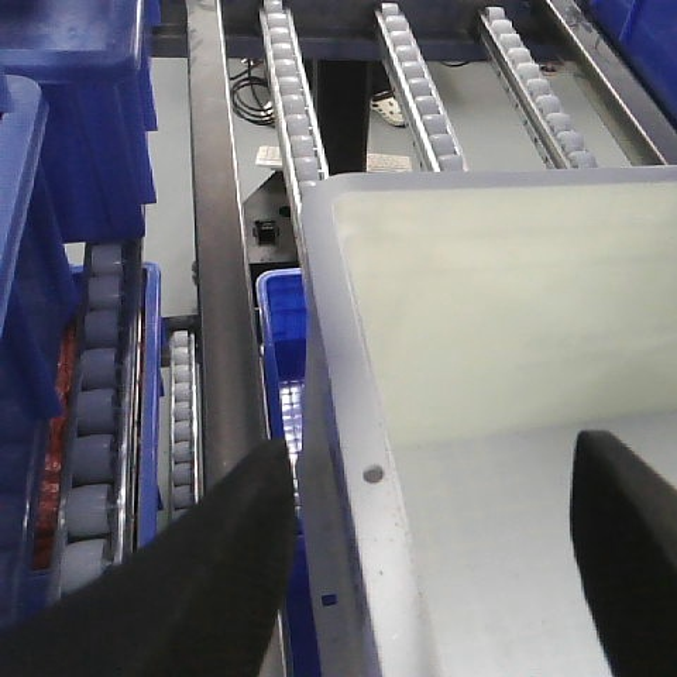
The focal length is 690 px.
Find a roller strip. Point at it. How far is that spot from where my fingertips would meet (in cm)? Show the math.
Where the fingertips would meet: at (439, 479), depth ≈ 12.0 cm
Roller strip: at (559, 141), depth ≈ 72.5 cm
Forward = object depth - fingertip depth = 72.5 - 12.0 = 60.5 cm
Right of the fingertips ≈ 12.6 cm
Down from the fingertips ≈ -20.2 cm
Distance = √(forward² + right² + down²) = √(60.5² + 12.6² + (-20.2)²) = 65.0 cm
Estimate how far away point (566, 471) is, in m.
0.47
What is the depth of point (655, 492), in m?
0.10
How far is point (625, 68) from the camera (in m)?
0.83
